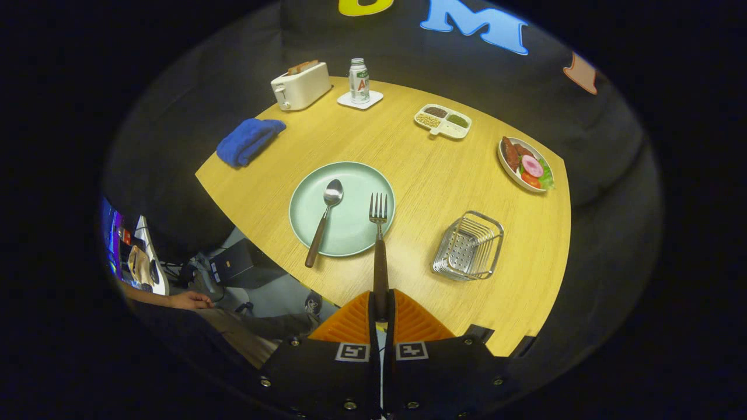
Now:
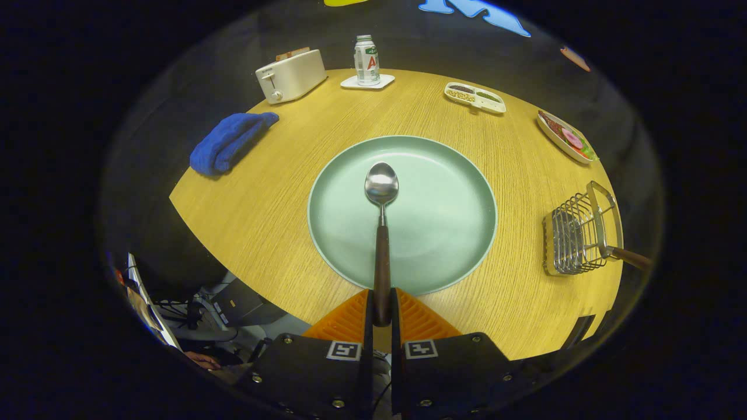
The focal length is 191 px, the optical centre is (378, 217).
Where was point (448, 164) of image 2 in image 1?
[378, 184]
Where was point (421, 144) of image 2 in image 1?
[365, 168]
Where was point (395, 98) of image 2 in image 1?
[372, 120]
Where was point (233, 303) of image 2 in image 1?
[229, 263]
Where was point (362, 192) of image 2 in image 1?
[323, 197]
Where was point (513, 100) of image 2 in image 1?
[486, 123]
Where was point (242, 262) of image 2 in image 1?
[249, 227]
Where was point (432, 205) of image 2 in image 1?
[358, 208]
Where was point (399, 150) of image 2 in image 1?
[350, 171]
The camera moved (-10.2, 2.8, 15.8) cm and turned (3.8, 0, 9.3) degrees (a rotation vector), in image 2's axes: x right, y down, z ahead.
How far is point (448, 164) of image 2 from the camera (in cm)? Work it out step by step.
Match in image 1: (378, 184)
Lens distortion: too large to triangulate
Depth ~ 23.3 cm
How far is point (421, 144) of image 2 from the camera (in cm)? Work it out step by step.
Match in image 1: (365, 168)
Lens distortion: too large to triangulate
Depth ~ 23.9 cm
